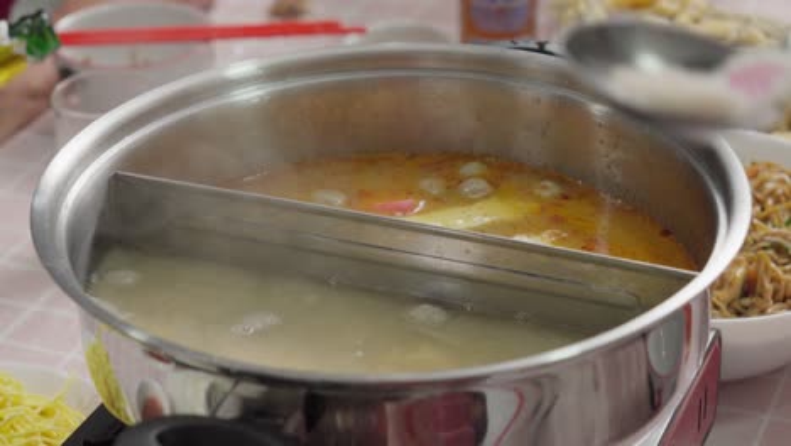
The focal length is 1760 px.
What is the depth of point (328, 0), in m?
1.412
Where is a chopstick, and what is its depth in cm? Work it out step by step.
Location: (200, 34)
Edges: (58, 38), (362, 27)
Size in pixels = √((362 − 58)² + (38 − 27)²) = 304 px
True size ≈ 20.2 cm
Depth = focal length × true size / size in pixels = 1760 × 20.2 / 304 = 116.9 cm
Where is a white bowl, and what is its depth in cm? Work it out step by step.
Location: (399, 34)
Edges: (345, 39), (445, 34)
Size in pixels = √((445 − 345)² + (39 − 34)²) = 100 px
True size ≈ 7.2 cm
Depth = focal length × true size / size in pixels = 1760 × 7.2 / 100 = 126.7 cm
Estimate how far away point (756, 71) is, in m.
0.643
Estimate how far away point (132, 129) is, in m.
0.883
